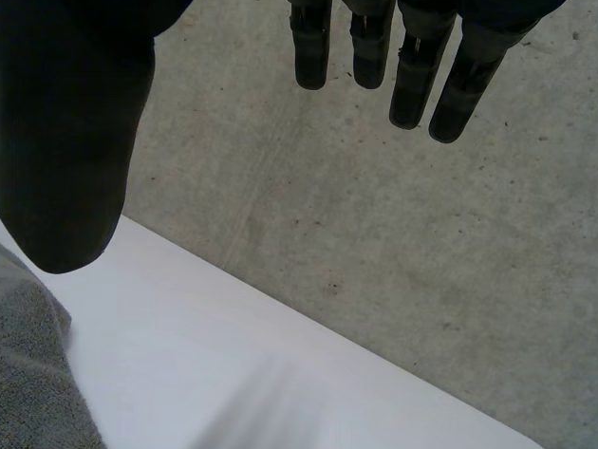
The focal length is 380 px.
In this picture, how far from the camera is the point at x=400, y=375?
0.638 meters

How much distance separates the camera from the point at x=440, y=68?
0.601 meters

Does the point at x=538, y=112 sit beyond the 0.2 meters mark from the camera? (yes/no)
Yes

From the viewpoint of this shot, is the point at x=535, y=395 under 0.5 meters away? (yes/no)
No

Give me the direct distance from the point at x=535, y=395 to the point at x=440, y=68.
0.560 meters

How far does the camera sit from the point at x=99, y=337?
0.414 meters

